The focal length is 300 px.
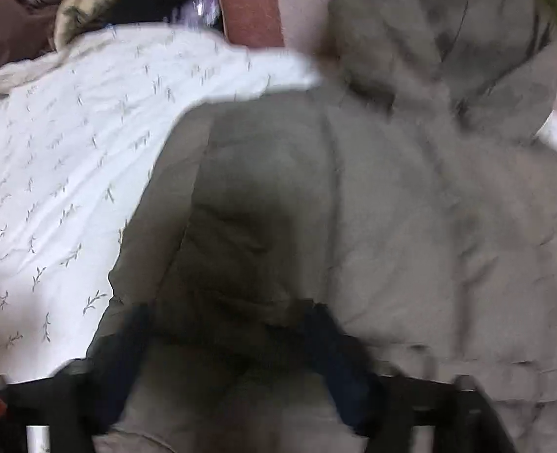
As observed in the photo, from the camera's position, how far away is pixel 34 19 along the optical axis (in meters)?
0.301

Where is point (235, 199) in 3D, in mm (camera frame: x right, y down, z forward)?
(-22, -13, 151)

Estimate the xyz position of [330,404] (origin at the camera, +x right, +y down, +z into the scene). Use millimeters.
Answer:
(30, 90, 135)

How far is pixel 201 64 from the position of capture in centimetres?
34.3

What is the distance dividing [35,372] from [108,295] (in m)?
0.099

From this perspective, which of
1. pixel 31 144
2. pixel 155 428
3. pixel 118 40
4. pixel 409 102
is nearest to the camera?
pixel 155 428

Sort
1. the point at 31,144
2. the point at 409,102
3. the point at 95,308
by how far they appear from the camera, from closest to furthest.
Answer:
the point at 95,308 → the point at 409,102 → the point at 31,144

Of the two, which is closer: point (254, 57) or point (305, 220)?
point (305, 220)

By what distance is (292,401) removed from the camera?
136 millimetres

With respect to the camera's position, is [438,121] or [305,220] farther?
[438,121]

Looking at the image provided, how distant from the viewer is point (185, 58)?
355 millimetres

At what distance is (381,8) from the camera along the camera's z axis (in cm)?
20.9

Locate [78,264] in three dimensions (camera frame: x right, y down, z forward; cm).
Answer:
(-16.6, 3.2, 21.2)

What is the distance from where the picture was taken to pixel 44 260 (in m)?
0.214

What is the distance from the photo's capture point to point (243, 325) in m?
0.137

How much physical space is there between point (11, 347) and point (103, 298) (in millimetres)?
113

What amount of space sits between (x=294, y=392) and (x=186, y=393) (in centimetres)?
5.8

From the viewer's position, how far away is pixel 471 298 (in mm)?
161

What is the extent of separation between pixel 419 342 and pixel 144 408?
0.155 metres

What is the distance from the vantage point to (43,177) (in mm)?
271

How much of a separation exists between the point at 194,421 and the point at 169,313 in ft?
0.201

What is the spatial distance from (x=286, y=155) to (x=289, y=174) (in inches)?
0.51

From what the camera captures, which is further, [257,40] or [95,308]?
[257,40]
